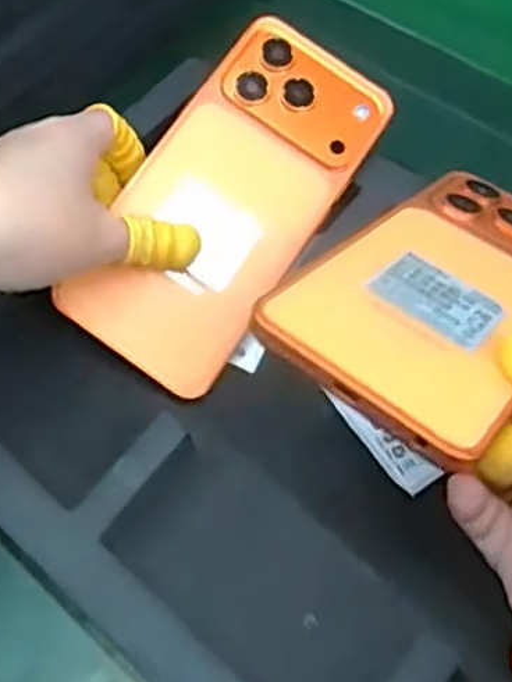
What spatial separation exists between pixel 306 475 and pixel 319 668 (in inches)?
2.68

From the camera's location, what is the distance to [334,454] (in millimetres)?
338

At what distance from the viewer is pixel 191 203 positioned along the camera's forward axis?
34.8 centimetres

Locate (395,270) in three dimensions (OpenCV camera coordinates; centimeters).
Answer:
(4.7, -2.4, 28.3)

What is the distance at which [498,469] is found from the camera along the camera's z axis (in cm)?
25.2

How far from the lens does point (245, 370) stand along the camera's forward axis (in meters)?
0.354

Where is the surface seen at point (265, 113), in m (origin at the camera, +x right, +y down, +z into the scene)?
(0.004, -0.101, 0.359)

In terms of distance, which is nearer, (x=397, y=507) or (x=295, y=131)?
(x=397, y=507)

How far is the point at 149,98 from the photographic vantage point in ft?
1.319

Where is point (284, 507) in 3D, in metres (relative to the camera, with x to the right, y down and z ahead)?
(0.010, 0.061, 0.332)

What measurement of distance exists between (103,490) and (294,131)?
0.170 metres

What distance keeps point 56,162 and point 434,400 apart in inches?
6.23

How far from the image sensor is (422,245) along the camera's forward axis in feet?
0.991

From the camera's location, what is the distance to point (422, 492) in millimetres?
327

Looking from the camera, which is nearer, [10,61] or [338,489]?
[338,489]

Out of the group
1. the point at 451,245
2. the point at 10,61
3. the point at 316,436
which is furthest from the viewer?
the point at 10,61

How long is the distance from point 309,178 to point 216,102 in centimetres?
5.3

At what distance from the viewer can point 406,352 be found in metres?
0.260

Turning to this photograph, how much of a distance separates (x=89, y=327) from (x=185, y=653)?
0.125m

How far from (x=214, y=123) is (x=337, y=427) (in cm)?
13.8

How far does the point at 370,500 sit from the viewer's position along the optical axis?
33.0 centimetres

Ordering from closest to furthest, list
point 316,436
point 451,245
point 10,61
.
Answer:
point 451,245, point 316,436, point 10,61

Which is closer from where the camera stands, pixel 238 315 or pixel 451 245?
pixel 451 245
